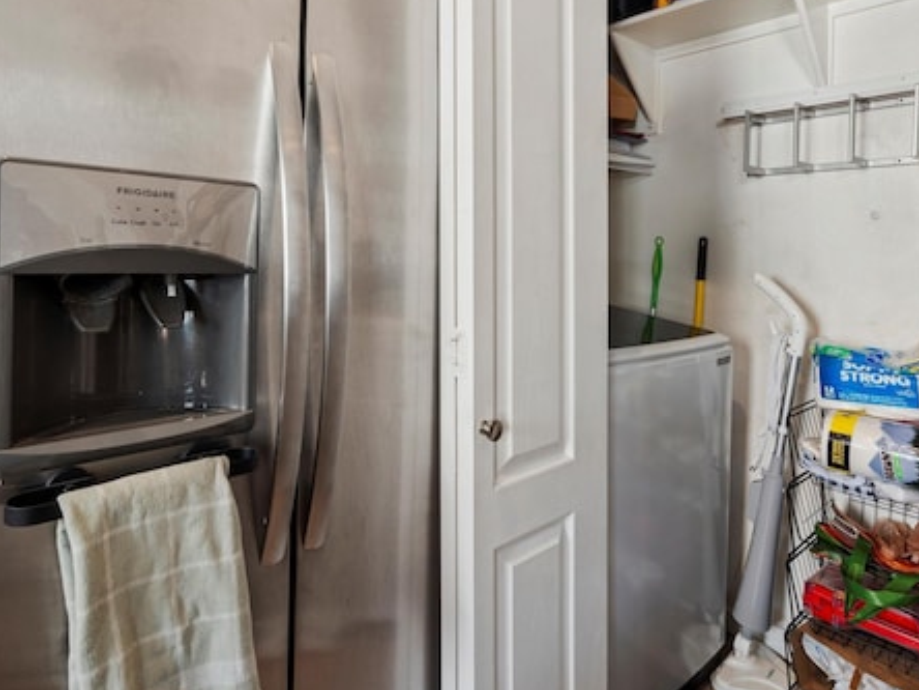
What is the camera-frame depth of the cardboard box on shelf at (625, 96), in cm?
176.8
